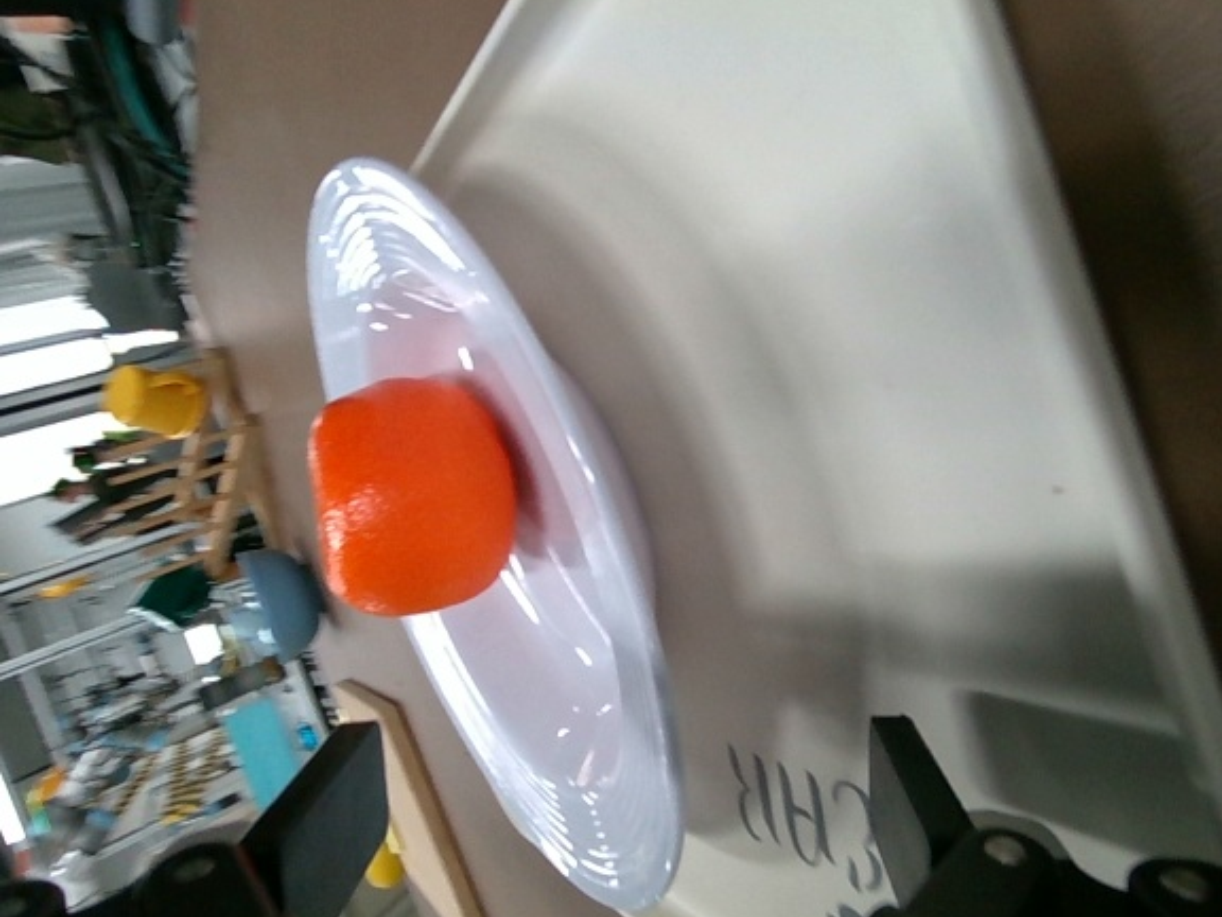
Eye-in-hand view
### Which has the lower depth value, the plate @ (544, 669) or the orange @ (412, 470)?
The orange is closer.

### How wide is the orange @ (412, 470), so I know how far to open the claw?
I'd estimate 5.8 cm.

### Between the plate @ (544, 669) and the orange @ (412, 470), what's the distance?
roughly 9.6 cm

